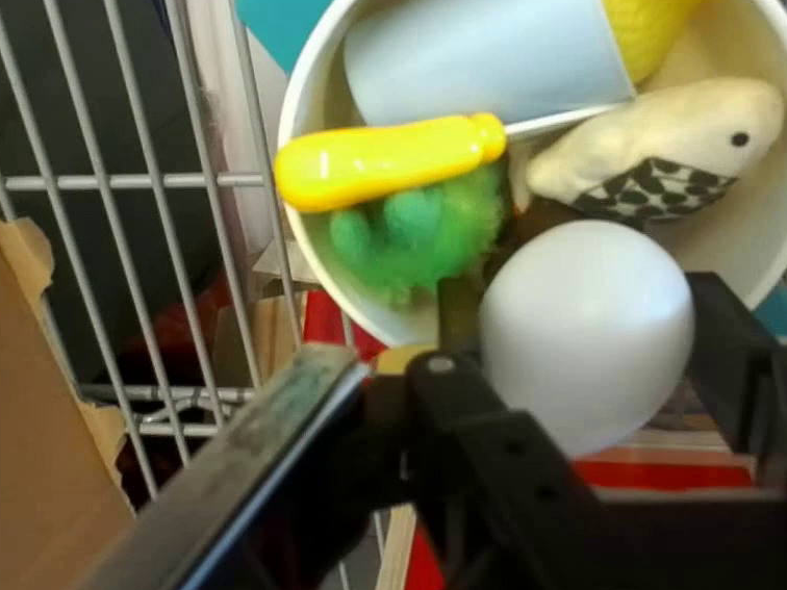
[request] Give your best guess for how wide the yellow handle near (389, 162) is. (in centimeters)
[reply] 1.5 centimeters
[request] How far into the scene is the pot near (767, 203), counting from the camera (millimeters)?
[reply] 182 millimeters
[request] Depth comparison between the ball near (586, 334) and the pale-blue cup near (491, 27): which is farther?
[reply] The pale-blue cup
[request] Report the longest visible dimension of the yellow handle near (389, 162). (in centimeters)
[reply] 5.5 centimeters
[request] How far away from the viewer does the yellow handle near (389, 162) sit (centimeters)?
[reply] 17.3 centimeters
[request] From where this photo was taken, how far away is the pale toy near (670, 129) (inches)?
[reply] 6.9 inches
